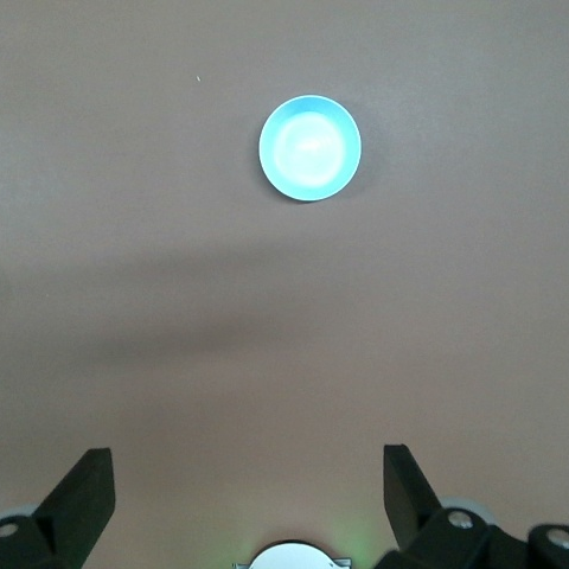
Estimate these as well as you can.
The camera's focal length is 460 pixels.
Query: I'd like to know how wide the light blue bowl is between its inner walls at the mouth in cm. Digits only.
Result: 11
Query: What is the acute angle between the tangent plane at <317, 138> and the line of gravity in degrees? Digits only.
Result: 89
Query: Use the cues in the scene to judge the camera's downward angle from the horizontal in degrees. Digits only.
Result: 77
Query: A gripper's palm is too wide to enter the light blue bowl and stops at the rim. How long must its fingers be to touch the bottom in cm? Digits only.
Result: 2
